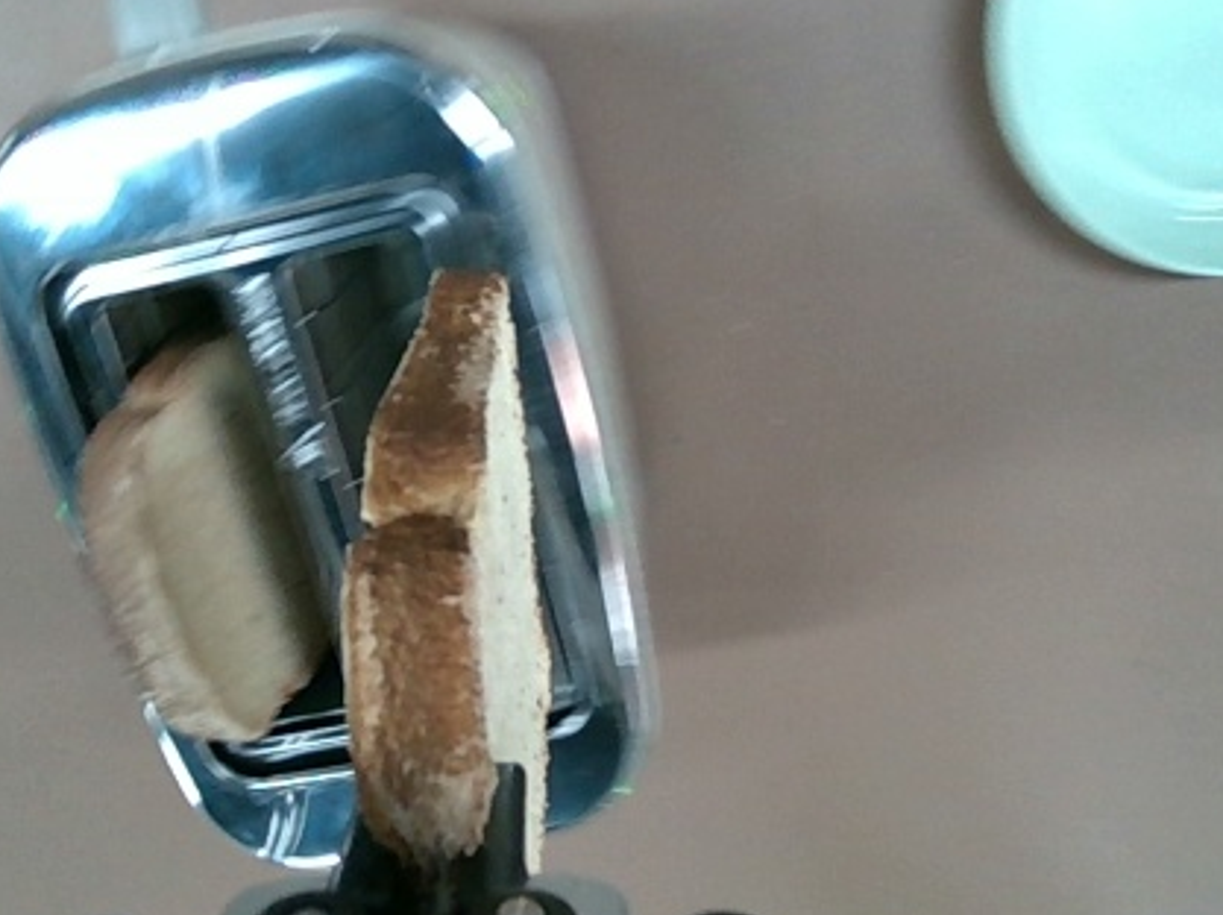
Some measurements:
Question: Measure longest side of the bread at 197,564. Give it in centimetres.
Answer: 10.1

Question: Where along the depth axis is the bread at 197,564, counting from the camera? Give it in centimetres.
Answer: 29.2

